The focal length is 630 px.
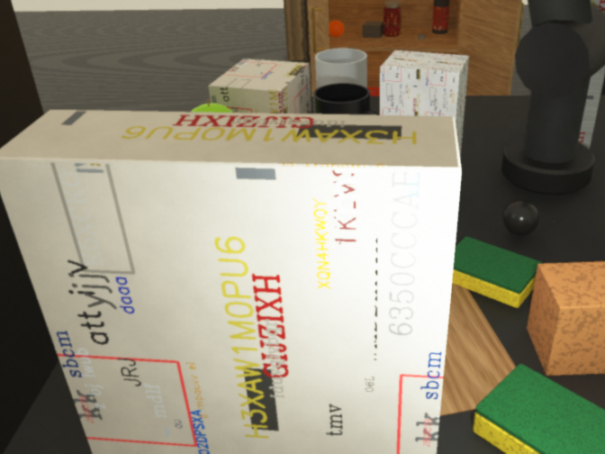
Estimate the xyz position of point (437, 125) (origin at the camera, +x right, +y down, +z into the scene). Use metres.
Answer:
(0.064, -0.048, 0.297)

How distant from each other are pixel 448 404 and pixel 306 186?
1.048 feet

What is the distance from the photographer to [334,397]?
342mm

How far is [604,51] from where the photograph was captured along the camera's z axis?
2.402ft

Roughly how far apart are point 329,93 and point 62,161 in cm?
62.7

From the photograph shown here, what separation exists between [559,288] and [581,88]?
13.34 inches

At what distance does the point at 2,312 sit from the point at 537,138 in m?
0.899

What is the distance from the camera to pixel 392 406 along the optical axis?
0.339 meters

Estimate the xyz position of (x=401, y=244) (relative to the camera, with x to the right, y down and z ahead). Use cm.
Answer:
(4.5, 0.8, 28.3)

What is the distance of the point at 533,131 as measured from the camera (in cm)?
79.7

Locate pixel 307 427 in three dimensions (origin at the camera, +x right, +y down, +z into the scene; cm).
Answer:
(0.3, 11.3, 35.8)

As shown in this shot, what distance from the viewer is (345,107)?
0.815m

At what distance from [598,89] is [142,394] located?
0.746 m

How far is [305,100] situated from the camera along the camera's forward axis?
3.420ft

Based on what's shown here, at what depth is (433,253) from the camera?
28.3cm

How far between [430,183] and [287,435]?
0.181 metres

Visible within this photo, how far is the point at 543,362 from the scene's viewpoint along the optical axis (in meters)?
0.547

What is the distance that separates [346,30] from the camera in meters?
2.502
